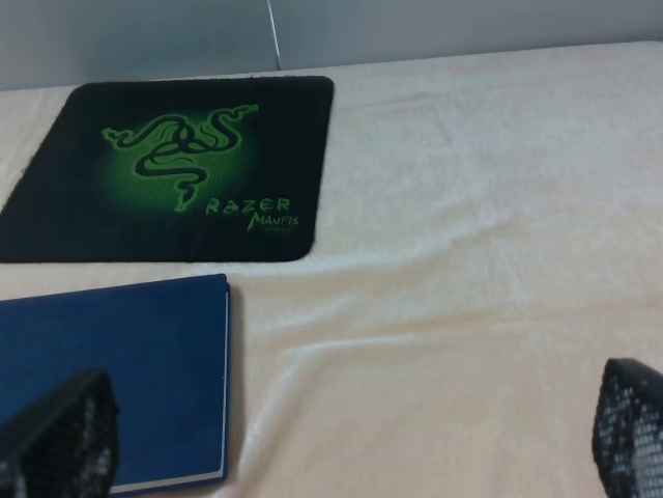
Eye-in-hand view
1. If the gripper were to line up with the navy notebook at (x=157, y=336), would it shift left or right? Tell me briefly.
Left, judging by the image.
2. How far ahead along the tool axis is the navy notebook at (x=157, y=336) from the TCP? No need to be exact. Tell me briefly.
Close to 28 cm.
